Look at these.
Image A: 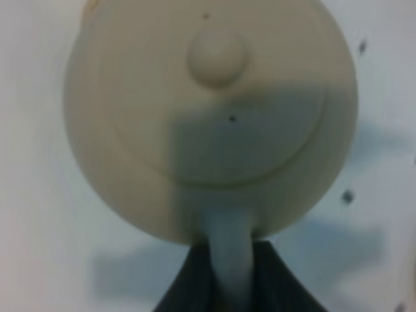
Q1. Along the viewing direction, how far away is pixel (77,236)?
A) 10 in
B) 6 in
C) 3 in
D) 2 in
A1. A)

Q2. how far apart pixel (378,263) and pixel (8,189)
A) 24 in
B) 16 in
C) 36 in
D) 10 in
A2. D)

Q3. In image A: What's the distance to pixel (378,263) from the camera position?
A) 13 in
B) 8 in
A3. A)

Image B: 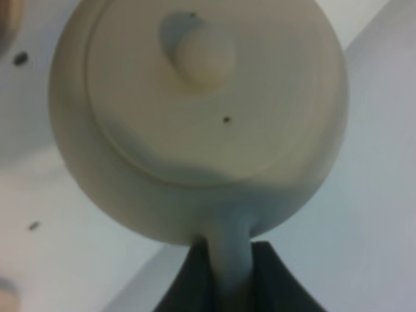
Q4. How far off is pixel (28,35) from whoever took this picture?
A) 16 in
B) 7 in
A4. B)

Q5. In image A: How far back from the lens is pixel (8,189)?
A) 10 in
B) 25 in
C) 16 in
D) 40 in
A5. A)

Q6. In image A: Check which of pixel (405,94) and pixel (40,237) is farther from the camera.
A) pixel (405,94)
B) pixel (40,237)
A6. A)

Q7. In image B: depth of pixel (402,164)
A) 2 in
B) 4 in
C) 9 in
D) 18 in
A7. D)

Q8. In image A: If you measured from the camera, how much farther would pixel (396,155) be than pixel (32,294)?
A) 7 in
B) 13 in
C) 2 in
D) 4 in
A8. D)

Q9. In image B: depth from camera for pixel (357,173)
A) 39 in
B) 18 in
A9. B)

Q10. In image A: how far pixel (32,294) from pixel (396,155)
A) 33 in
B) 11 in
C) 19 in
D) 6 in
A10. B)

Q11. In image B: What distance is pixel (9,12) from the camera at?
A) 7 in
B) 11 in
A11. A)

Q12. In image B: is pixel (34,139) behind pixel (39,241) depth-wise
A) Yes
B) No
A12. B)

